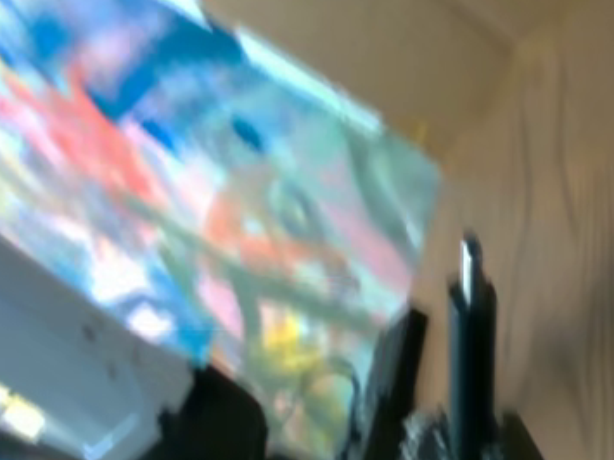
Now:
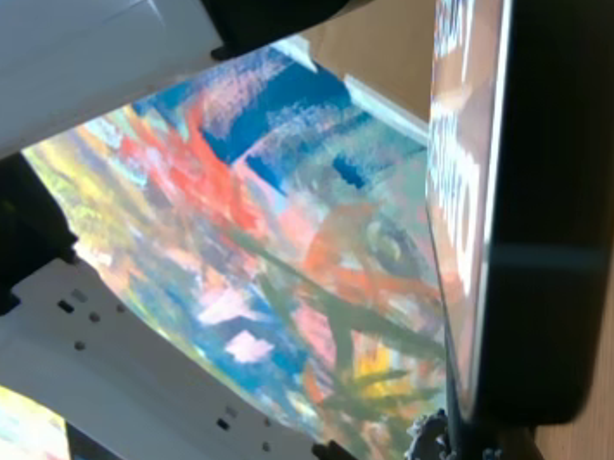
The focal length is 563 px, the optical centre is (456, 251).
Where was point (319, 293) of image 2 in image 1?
[222, 261]
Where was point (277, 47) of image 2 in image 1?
out of view
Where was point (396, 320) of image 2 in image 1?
[304, 287]
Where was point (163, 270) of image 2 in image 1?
[49, 241]
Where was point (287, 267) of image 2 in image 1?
[187, 235]
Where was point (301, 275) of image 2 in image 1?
[202, 243]
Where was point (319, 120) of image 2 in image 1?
[210, 74]
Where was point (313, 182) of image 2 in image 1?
[210, 143]
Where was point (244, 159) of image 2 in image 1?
[133, 120]
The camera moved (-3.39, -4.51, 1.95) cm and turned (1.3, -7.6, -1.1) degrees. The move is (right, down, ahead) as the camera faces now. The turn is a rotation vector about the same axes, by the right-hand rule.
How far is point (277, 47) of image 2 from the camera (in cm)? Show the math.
In image 1: out of view, so can't triangulate
Estimated depth ≈ 79.6 cm
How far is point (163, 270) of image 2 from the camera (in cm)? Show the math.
In image 1: (49, 241)
Lens distortion: small
Corrected for the turn = (49, 241) rotated by (-1.3, 7.6, 1.1) degrees = (154, 248)
Shift in y = 248 − 270 = -22 px
Pixels from centre = 248 − 251 = -3 px
Depth = (focal length × move down − pixels from centre × move ahead) / shift = (563 × (-4.51) − (-3) × 1.95) / (-22) = (-2539.13 − (-5.85)) / (-22) = -2533.28 / (-22) = 115.1 cm
